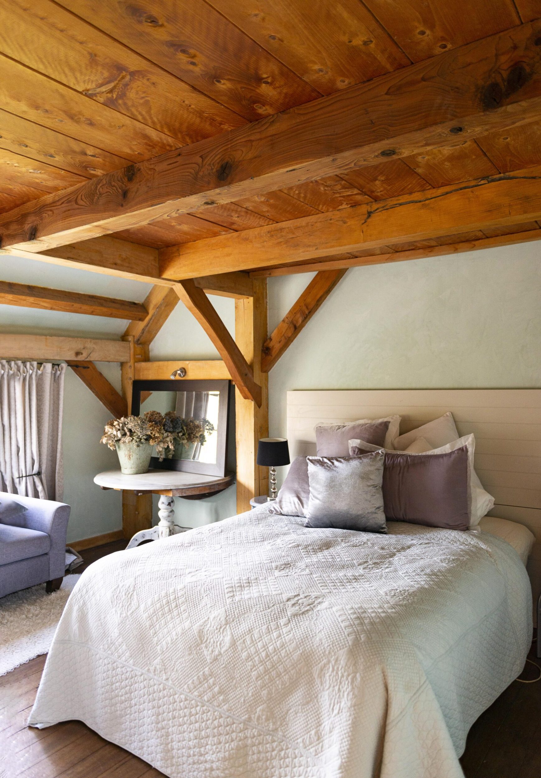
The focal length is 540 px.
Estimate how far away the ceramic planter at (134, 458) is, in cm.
437.5
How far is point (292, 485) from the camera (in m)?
3.22
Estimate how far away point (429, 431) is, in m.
3.26
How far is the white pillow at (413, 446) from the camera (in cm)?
318.2
